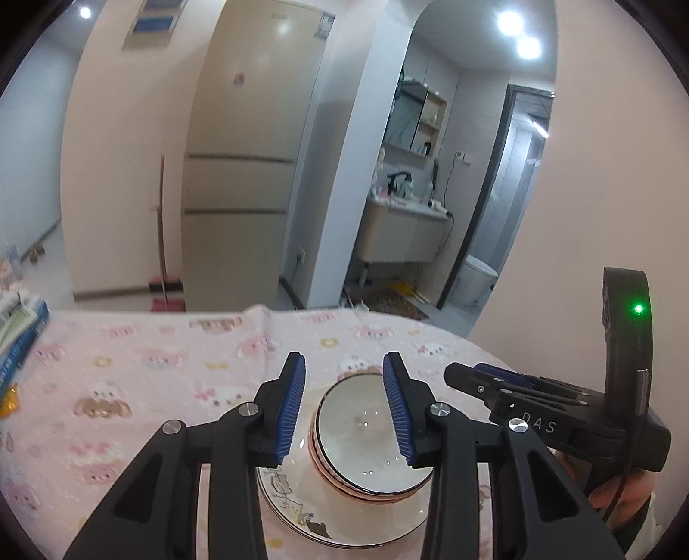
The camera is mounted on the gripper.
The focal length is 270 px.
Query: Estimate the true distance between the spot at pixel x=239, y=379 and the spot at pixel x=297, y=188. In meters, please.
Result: 1.59 metres.
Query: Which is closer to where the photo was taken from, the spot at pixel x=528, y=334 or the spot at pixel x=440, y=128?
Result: The spot at pixel x=528, y=334.
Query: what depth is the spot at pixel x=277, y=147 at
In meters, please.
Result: 1.02 metres.
